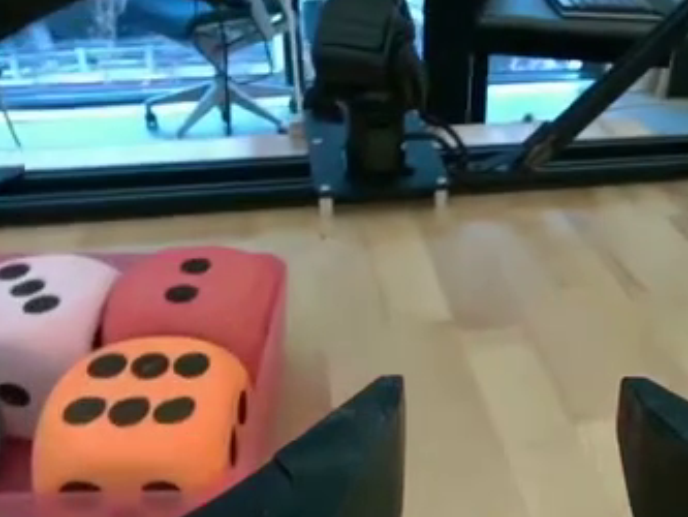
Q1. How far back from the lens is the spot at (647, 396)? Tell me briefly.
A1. 9.0cm, roughly.

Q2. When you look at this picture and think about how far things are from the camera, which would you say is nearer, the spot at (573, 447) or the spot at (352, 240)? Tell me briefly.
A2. Closer: the spot at (573, 447)

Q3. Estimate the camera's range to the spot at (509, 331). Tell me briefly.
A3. Depth: 47.3cm.

